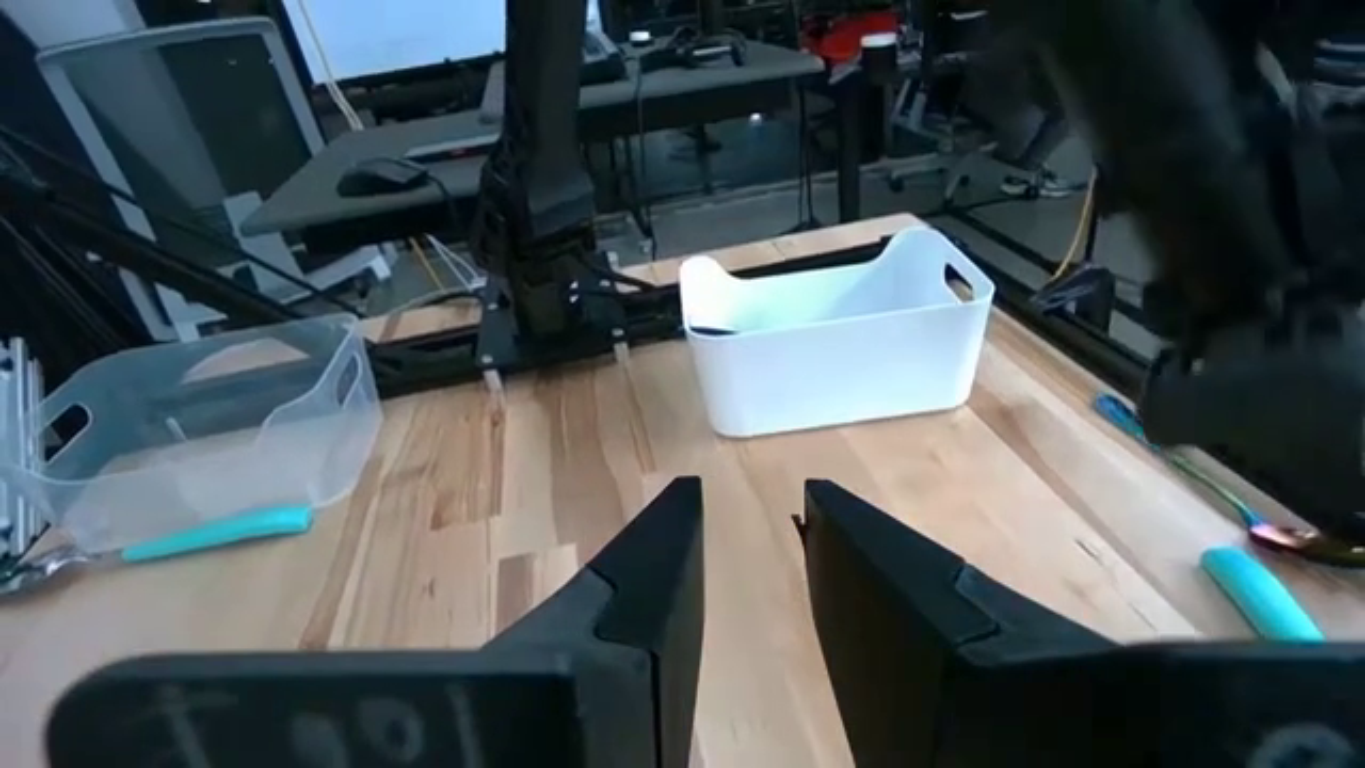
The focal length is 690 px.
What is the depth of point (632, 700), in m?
0.05
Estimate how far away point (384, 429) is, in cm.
52.7
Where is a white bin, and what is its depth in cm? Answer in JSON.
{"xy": [841, 344], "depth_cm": 42.2}
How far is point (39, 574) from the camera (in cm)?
42.2
